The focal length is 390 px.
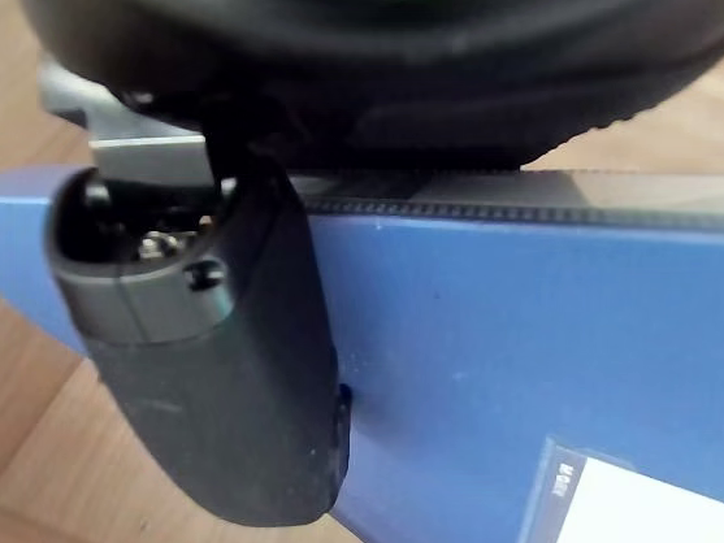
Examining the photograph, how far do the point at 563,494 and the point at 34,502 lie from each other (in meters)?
0.382

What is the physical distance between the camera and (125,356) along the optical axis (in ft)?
0.168

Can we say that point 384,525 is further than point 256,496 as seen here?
Yes

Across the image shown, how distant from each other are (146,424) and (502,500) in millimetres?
78

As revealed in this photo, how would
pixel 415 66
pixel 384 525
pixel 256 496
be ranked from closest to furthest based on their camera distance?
pixel 415 66
pixel 256 496
pixel 384 525

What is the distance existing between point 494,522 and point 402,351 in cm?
5.7

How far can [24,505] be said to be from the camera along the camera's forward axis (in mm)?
292

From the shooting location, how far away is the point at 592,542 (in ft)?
0.267

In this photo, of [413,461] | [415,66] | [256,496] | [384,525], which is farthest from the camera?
[384,525]

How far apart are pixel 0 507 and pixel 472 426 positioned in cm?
38.5

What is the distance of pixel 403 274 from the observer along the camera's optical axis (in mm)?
67

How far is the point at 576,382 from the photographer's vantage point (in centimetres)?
6.3

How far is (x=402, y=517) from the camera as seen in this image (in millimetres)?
114

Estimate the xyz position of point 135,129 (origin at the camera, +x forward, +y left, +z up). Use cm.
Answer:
(4.9, 2.7, 1.7)

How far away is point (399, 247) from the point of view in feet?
0.213

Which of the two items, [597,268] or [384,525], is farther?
[384,525]

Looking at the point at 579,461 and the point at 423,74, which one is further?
the point at 579,461

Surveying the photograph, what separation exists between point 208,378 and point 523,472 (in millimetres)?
67

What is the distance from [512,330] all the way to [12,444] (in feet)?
1.294

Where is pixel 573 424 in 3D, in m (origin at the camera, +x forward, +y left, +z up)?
(0.066, -0.037, -0.027)

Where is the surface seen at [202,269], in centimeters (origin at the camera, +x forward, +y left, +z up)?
(4.6, 1.8, 0.0)

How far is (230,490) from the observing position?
6.4 centimetres

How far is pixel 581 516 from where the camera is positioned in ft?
0.256
